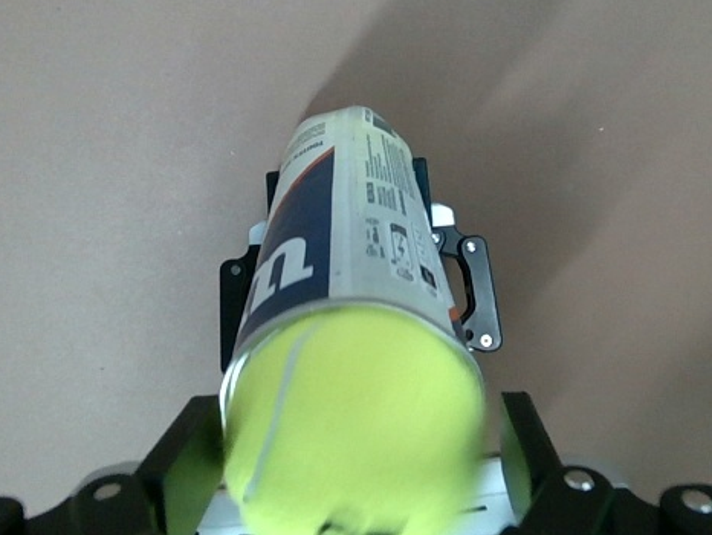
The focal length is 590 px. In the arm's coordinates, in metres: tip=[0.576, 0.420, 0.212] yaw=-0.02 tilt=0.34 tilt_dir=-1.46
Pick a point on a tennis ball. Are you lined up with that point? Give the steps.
Tennis ball: pixel (358, 410)
Where the gripper would land: (362, 413)
Error right in the image ≈ 0.000 m
Error up in the image ≈ 0.028 m
Image right, in the arm's axes = (cos(yaw), sin(yaw)) = (cos(-0.02), sin(-0.02)) = (1.000, -0.020)
Image up, in the arm's axes = (-sin(yaw), cos(yaw)) = (0.020, 1.000)
Move = error right · image right + error up · image up = 0.000 · (1.000, -0.020) + 0.028 · (0.020, 1.000) = (0.001, 0.028) m
Goal = tip + move = (0.576, 0.420) + (0.001, 0.028) = (0.577, 0.448) m
Distance to move = √(0.001² + 0.028²) = 0.028 m
Lined up (within 0.02 m)? 0.028 ≥ 0.02, so no
